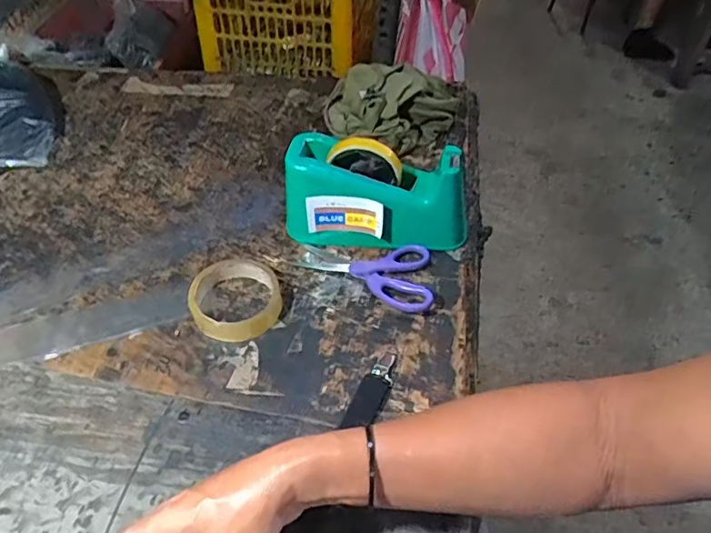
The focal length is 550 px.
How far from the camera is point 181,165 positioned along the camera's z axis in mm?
729

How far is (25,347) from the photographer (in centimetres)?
55.1

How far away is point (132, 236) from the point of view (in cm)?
64.7

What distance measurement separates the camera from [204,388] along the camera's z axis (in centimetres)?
51.7

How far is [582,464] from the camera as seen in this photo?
34.6 centimetres

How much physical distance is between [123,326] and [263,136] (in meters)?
0.323

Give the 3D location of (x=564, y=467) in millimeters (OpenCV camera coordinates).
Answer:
(131, 126, 348)

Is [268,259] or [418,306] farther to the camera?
[268,259]

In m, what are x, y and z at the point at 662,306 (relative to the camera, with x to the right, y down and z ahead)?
(0.876, 0.116, 1.583)

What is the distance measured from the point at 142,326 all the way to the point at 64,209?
0.223m

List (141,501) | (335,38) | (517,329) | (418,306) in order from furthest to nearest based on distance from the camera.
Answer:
(517,329), (335,38), (418,306), (141,501)

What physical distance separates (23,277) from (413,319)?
42.7cm

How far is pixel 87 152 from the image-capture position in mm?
753

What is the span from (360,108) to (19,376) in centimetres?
47.0

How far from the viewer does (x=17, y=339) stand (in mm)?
557

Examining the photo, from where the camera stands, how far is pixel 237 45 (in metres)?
0.951

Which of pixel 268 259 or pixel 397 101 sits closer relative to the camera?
pixel 268 259

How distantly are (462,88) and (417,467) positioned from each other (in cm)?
57.9

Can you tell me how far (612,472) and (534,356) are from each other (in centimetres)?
111.5

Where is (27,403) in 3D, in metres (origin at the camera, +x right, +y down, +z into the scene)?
(-0.300, 0.125, 0.507)

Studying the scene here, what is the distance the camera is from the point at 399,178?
0.581m

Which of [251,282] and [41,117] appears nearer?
[251,282]

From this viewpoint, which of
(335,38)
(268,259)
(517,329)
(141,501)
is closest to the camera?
(141,501)
